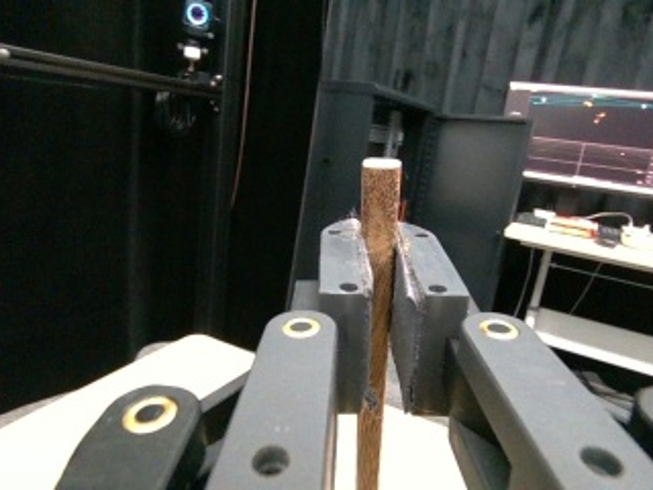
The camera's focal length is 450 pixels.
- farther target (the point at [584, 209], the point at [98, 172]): point at [584, 209]
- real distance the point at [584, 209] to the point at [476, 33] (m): 0.9
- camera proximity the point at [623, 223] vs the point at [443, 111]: point at [623, 223]
